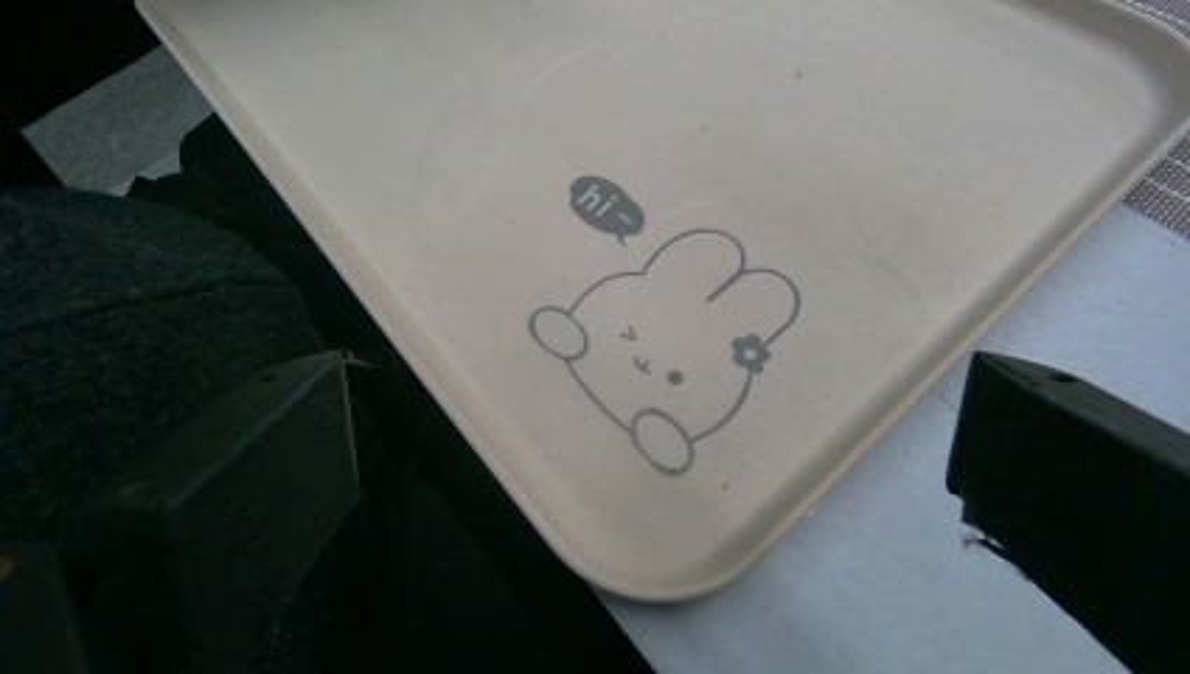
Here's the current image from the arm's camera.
Looking at the picture, what's the actual width of the rabbit drawing at <669, 338>? Answer: 2.7 inches
From the dark sleeve at <127, 307>, how far is the rabbit drawing at <669, 338>? Answer: 6.6 inches
Compute the depth of the rabbit drawing at <669, 338> in camera coordinates. Answer: 7.4 inches
i need the depth for the dark sleeve at <127, 307> Answer: 7.4 inches
